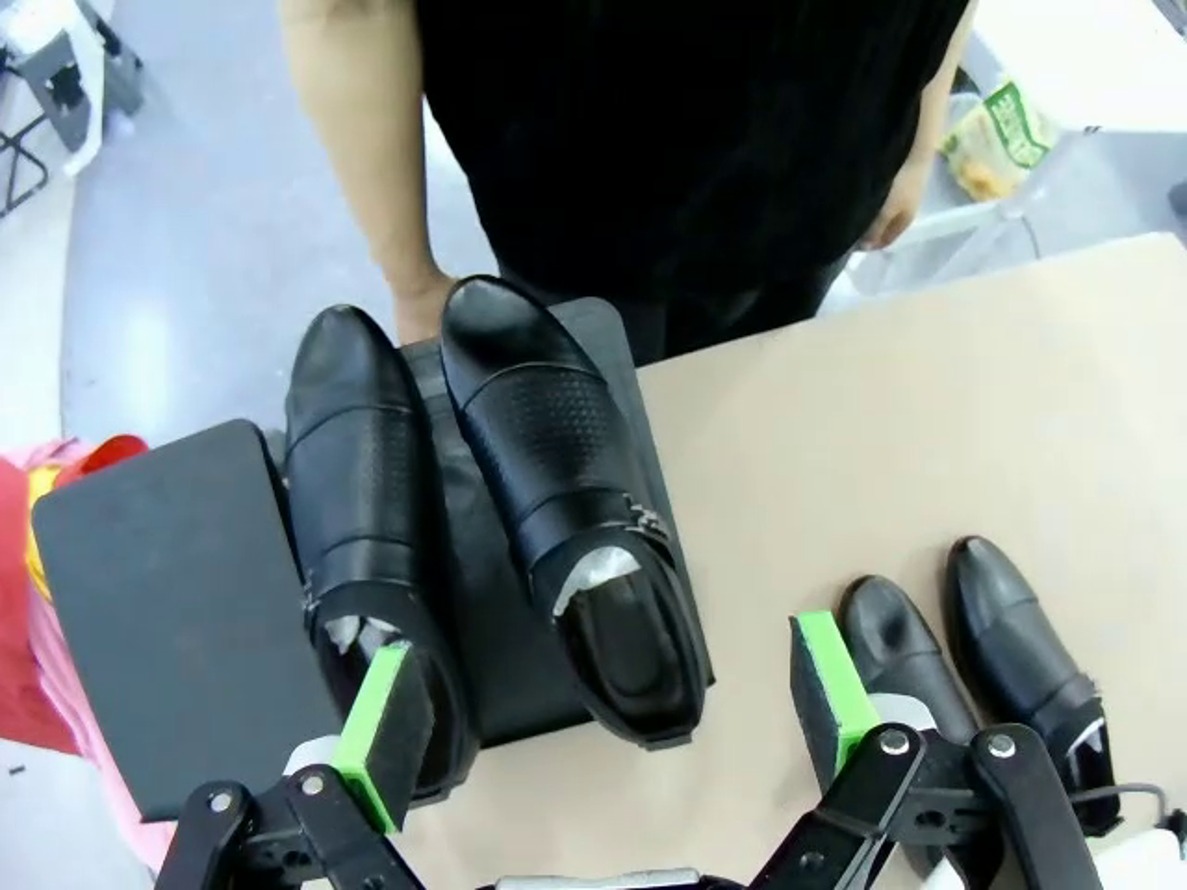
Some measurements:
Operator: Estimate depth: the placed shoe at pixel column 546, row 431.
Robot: ~34 centimetres.
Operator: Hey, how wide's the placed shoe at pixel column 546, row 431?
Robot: ~8 centimetres.
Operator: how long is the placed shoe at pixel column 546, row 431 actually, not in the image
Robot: ~27 centimetres.
